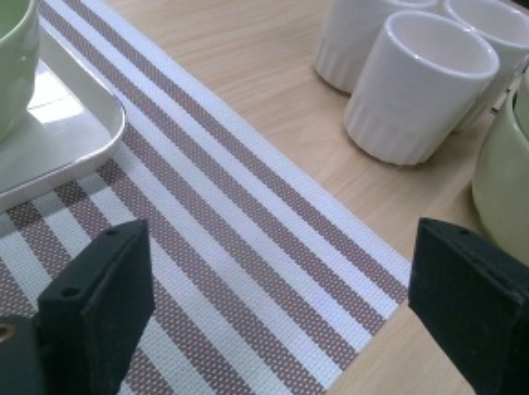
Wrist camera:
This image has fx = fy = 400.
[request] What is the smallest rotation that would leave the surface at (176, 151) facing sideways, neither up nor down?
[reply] 90°
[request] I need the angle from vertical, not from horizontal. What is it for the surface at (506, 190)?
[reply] 16°
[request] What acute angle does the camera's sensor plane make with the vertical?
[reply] 48°
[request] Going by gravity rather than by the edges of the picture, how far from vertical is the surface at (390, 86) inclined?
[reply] 2°
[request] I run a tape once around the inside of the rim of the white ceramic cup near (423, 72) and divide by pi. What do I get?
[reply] 5.7 centimeters
